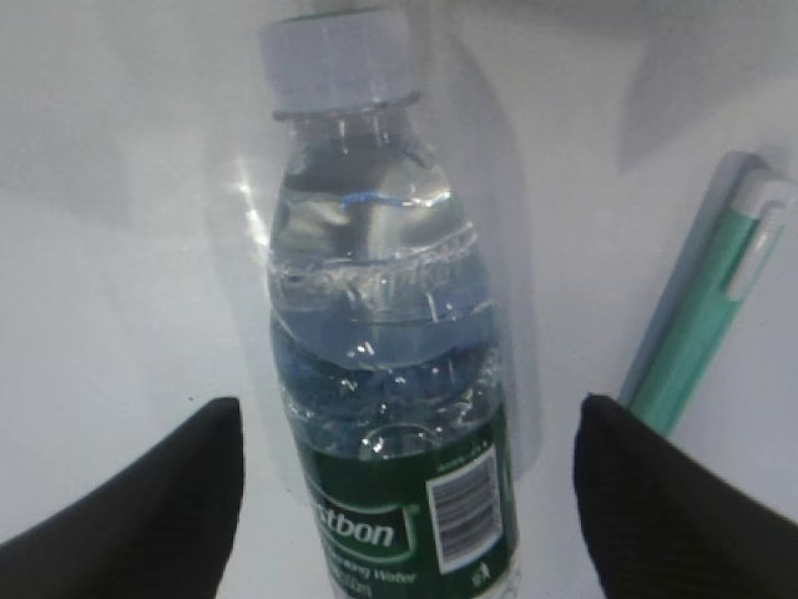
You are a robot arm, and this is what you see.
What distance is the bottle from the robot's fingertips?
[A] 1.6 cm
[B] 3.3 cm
B
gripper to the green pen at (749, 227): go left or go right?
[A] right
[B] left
A
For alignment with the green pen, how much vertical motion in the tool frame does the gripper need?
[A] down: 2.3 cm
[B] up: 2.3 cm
B
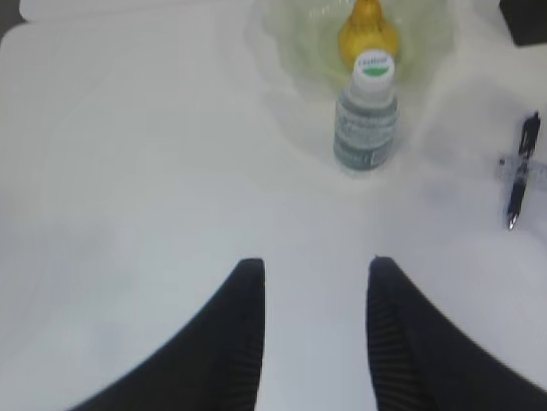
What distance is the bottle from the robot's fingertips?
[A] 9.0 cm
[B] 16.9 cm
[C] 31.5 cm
C
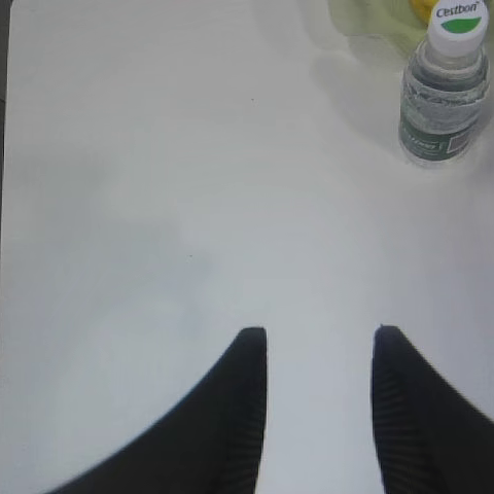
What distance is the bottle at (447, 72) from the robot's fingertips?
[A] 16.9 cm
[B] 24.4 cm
B
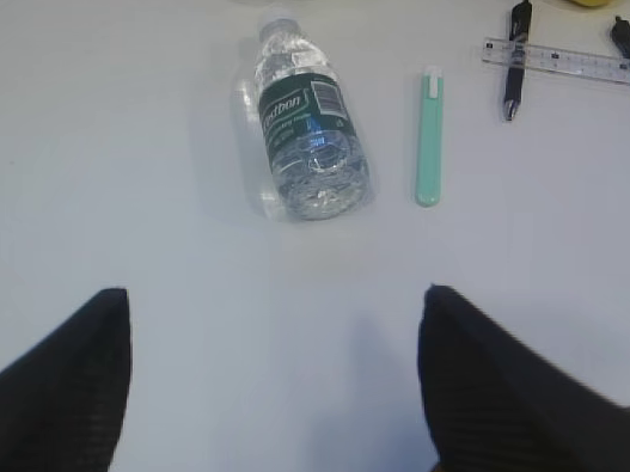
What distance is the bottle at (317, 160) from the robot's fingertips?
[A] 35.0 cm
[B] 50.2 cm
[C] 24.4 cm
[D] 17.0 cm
C
